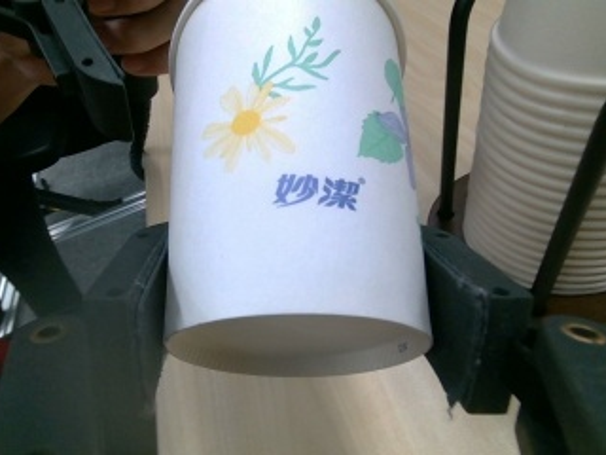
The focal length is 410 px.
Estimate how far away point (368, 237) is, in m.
0.064
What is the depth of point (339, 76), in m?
0.073
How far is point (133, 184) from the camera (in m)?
1.389
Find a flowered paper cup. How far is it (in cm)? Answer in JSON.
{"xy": [296, 292], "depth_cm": 5.9}
